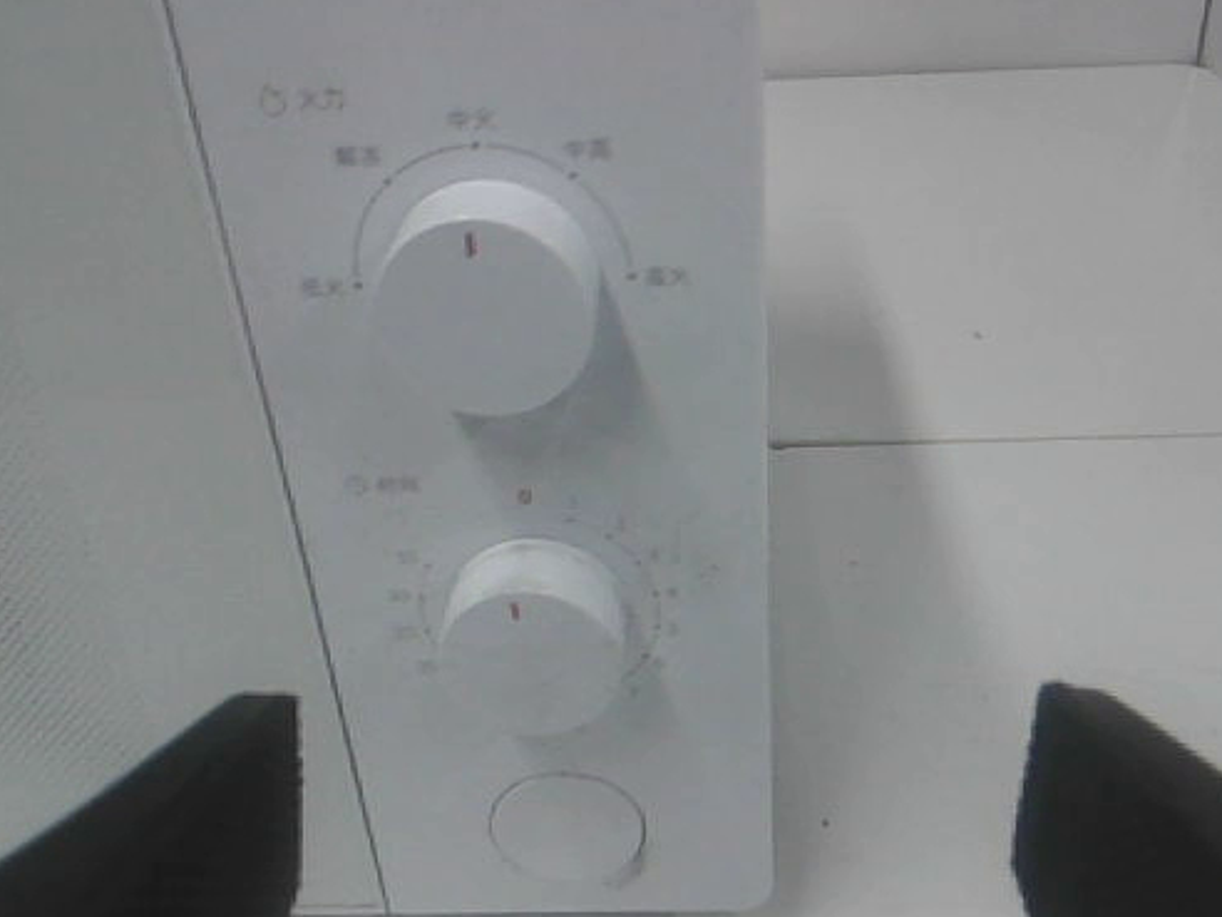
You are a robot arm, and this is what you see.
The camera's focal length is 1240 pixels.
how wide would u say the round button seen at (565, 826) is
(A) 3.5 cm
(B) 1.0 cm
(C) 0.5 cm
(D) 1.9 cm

A

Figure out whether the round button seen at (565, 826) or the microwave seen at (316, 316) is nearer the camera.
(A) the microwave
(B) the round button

A

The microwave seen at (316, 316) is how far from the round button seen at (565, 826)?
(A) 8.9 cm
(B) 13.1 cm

B

